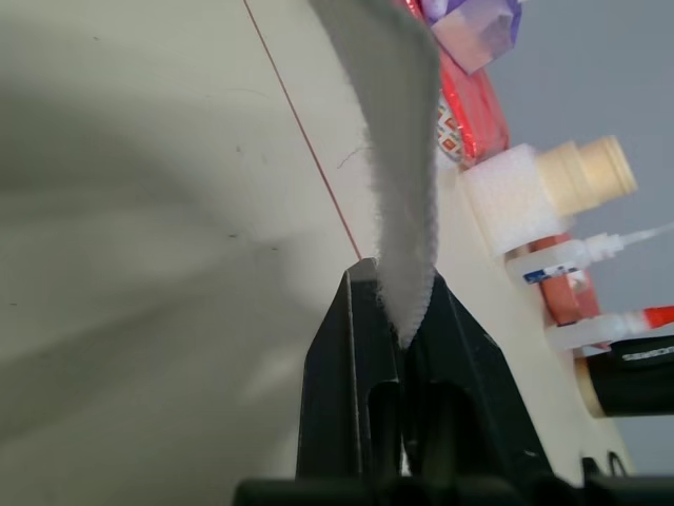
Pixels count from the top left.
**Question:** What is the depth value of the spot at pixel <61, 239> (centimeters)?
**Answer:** about 8.4 cm

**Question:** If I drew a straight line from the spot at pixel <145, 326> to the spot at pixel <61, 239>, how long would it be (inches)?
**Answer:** about 1.0 in

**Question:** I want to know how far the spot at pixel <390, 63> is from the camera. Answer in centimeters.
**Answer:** about 6.6 cm

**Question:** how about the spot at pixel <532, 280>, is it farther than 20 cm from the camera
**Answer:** yes

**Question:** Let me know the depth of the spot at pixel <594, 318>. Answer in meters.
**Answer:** about 0.378 m

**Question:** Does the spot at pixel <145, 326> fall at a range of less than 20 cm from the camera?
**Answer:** yes

